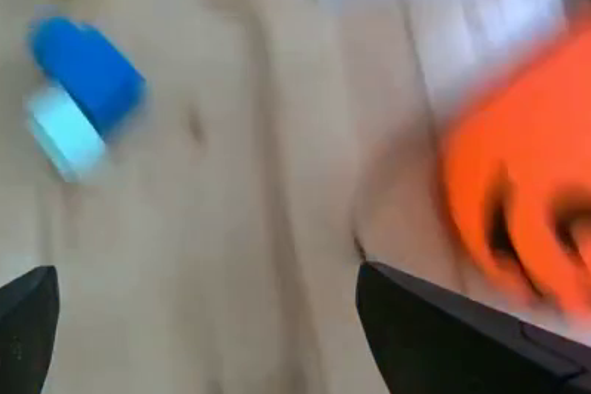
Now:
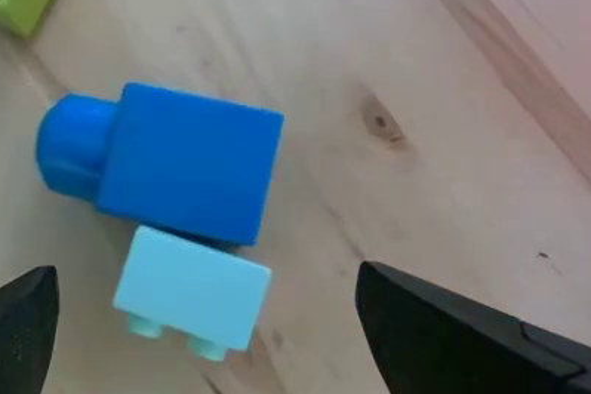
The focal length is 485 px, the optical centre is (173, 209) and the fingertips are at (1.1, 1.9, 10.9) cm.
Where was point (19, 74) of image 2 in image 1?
[50, 4]
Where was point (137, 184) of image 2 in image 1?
[67, 65]
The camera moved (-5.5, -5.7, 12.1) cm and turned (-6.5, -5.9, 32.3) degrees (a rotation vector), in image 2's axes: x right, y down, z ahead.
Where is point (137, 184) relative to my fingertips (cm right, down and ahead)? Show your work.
Same point in image 1: (67, 65)
Lens distortion: small
Without the rotation = (67, 65) rotated by (6.5, 5.9, -32.3) degrees = (38, 77)
Shift in y = 77 - 184 = -107 px
Pixels from centre = 77 - 209 = -132 px
Depth = (focal length * move down - pixels from centre * move ahead) / shift = (485 * (-5.7) - (-132) * 12.1) / (-107) = (-2764.5 - (-1597.2)) / (-107) = -1167.3 / (-107) = 10.9 cm
Right of the camera = (x - centre x) * depth / focal length = (137 - 173) * 10.9 / 485 = -0.8 cm
Down from the camera = (y - centre y) * depth / focal length = (184 - 209) * 10.9 / 485 = -0.6 cm
From the fingertips = (right, down, depth) - fingertips = (-0.8, -0.6, 10.9) - (1.1, 1.9, 10.9) = (-1.9, -2.5, 0.0) cm
If I closed now, would that point be between the fingertips? no
